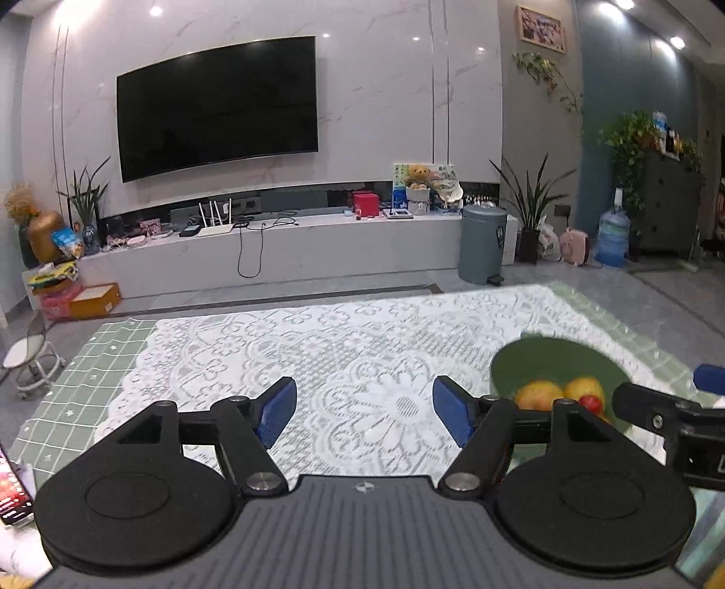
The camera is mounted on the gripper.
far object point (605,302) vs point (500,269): point (500,269)
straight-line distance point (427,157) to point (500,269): 2.7 ft
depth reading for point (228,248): 5.7 ft
